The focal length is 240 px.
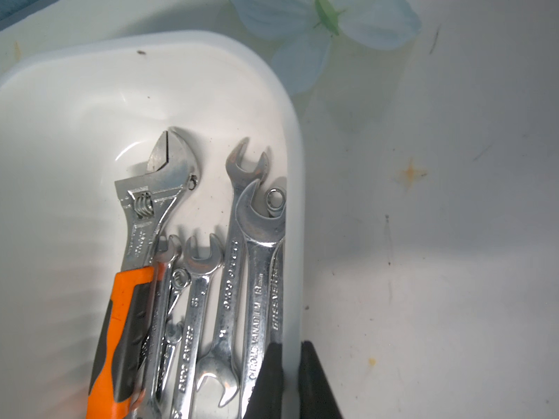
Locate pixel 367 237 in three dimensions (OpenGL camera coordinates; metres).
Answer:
(0.052, -0.015, -0.137)

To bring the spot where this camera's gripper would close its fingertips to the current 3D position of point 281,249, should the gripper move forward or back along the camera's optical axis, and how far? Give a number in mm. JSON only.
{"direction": "forward", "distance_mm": 45}

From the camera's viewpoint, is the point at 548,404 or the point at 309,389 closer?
the point at 309,389

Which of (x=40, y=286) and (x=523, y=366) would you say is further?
(x=40, y=286)

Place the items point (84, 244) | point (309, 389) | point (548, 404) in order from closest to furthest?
1. point (309, 389)
2. point (548, 404)
3. point (84, 244)

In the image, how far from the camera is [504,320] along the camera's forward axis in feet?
0.396

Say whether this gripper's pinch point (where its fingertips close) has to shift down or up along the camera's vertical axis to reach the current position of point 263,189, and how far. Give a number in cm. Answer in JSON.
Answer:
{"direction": "up", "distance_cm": 6.4}

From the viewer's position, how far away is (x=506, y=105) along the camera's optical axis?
12.5cm

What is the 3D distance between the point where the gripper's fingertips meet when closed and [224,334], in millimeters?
59

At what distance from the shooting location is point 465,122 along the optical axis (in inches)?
5.08

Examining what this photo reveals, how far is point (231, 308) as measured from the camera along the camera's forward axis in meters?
0.141

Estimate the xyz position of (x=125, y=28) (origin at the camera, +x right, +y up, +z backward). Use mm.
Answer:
(-116, 127, -181)

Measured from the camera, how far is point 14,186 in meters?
0.130

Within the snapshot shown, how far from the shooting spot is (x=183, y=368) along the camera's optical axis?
5.55 inches

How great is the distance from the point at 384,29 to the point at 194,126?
0.128 m

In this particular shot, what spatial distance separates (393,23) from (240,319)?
18.8cm

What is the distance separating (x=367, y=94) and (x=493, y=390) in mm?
166

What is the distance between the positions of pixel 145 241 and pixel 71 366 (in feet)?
0.294

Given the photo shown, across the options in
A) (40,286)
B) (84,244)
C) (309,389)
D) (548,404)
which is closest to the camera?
(309,389)

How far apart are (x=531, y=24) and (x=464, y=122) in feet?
0.185

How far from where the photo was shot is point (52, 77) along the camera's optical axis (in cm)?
12.2

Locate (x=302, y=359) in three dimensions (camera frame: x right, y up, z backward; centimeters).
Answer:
(0.8, -4.8, -8.0)

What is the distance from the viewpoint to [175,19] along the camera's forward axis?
0.171 metres

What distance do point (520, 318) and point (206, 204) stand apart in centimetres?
18.5

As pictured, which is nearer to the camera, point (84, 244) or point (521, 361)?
point (521, 361)

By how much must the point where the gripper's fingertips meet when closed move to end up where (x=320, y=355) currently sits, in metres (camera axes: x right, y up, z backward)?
(0.023, -0.030, -0.046)

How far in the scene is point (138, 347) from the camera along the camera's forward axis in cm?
14.3
